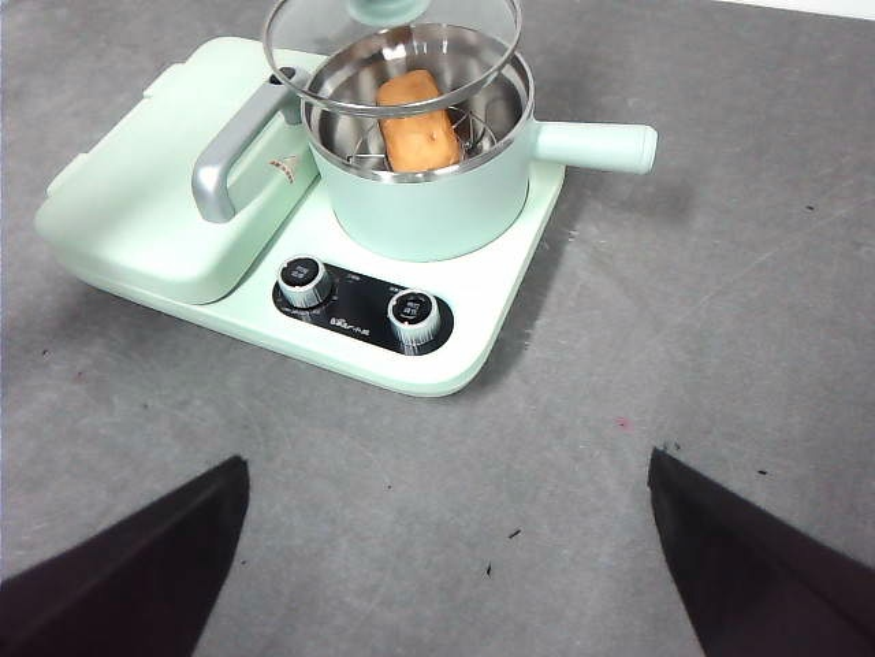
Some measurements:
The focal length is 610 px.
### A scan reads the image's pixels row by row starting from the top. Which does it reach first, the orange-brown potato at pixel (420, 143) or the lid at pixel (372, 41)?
the lid

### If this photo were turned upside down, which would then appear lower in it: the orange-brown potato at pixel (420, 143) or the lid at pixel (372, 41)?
the lid

